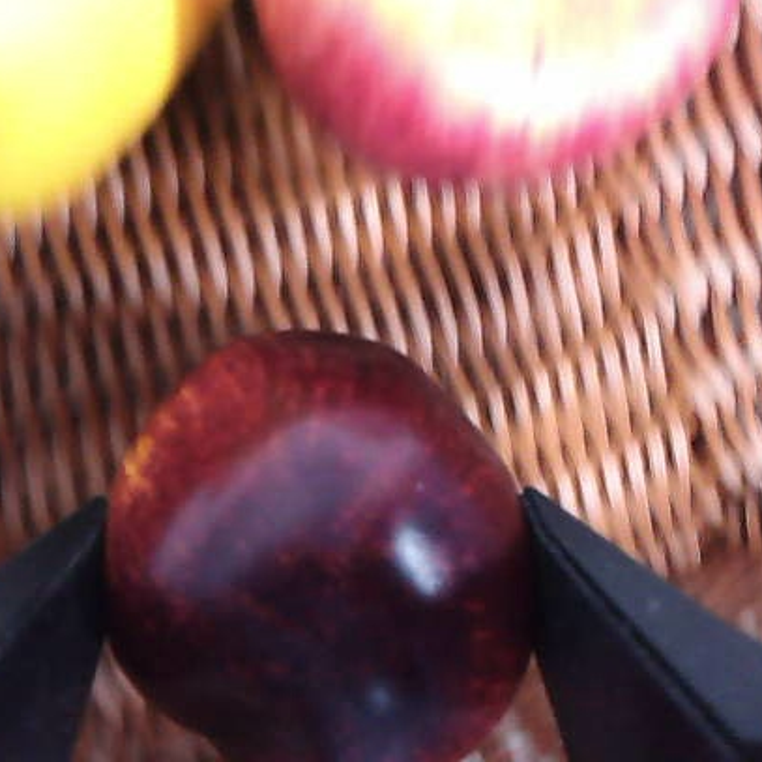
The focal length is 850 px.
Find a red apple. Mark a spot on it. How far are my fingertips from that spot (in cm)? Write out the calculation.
Where the fingertips would meet: at (326, 518), depth: about 12.3 cm
Red apple: at (485, 21), depth: about 10.5 cm
Forward = object depth - fingertip depth = 10.5 - 12.3 = -1.8 cm
Right of the fingertips: about 1.9 cm
Down from the fingertips: about -6.6 cm
Distance = sqrt(forward^2 + right^2 + down^2) = sqrt((-1.8)^2 + 1.9^2 + (-6.6)^2) = 7.1 cm
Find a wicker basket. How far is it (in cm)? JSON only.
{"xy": [669, 330], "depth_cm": 16.8}
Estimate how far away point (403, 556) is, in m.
0.095
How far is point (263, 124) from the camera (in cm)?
16.5
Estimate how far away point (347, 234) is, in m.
0.166
